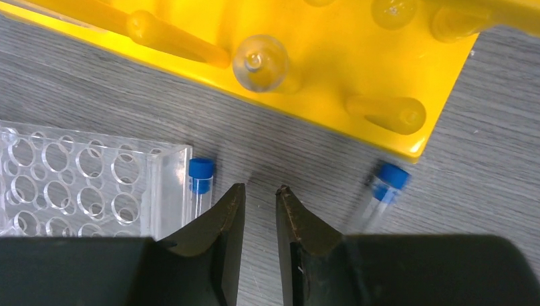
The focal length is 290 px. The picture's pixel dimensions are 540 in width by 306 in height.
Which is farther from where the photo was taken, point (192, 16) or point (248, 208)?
point (248, 208)

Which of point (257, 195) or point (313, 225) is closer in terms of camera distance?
point (313, 225)

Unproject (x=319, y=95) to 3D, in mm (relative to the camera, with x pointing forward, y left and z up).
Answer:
(129, -22, 25)

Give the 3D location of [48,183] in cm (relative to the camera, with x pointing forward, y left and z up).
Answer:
(17.1, 13.4, -1.8)

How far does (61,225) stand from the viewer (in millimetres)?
175

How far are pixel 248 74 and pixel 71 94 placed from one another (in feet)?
0.50

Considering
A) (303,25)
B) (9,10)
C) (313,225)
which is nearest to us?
(313,225)

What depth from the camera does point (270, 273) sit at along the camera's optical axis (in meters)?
0.17

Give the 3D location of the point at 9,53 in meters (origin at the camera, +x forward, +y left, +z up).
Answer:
(0.166, 0.153, 0.059)

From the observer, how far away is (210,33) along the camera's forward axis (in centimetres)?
13.2

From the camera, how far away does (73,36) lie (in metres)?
0.14

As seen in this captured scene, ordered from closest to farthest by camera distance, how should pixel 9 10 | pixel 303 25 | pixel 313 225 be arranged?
pixel 313 225 → pixel 303 25 → pixel 9 10

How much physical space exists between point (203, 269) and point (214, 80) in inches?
4.01

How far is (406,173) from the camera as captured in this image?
140 mm

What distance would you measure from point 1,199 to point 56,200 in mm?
43

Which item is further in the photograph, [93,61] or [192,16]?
[93,61]

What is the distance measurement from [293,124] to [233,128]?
0.104 ft

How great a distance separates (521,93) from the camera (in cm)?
13.0

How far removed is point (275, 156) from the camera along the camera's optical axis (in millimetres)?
152

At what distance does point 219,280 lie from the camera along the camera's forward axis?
0.07 metres

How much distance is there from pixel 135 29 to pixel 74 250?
0.06 meters

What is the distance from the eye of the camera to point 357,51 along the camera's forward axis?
4.86 inches

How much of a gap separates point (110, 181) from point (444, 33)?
0.589 ft
